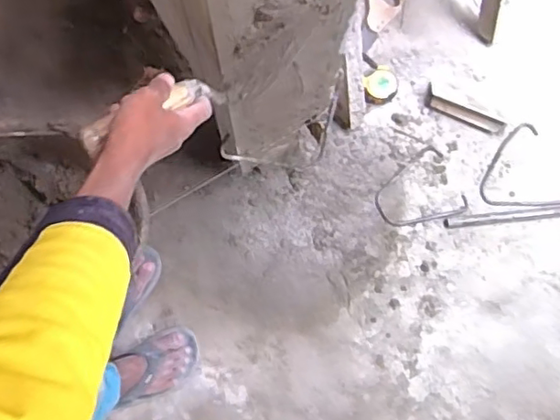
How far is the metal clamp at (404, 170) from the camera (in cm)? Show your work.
Edge pixels: (374, 195), (442, 159)
Real span: about 17.3 cm
Apparent span = sqrt((442 - 374)^2 + (195 - 159)^2) = 77 px
Focal length: about 590 px
Distance from the camera = focal length * real span / apparent span = 590 * 17.3 / 77 = 132.6 cm
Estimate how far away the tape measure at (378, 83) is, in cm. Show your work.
Edge pixels: (380, 65), (380, 105)
Real span: about 9.2 cm
Apparent span = 105 - 65 = 40 px
Distance from the camera = focal length * real span / apparent span = 590 * 9.2 / 40 = 135.7 cm
